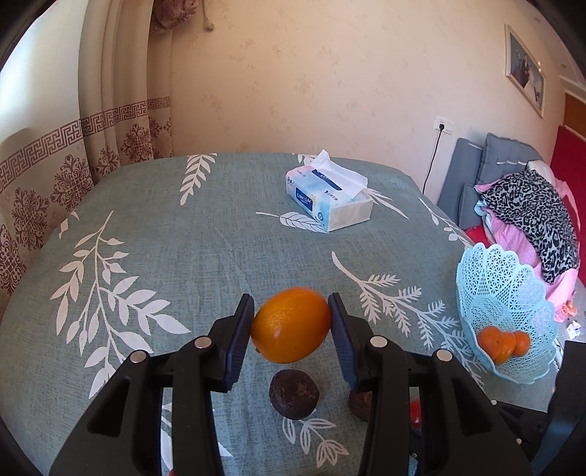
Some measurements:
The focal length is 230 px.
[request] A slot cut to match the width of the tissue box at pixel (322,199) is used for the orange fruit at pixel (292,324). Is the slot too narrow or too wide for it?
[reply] too wide
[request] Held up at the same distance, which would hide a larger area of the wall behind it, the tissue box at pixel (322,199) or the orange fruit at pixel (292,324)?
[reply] the tissue box
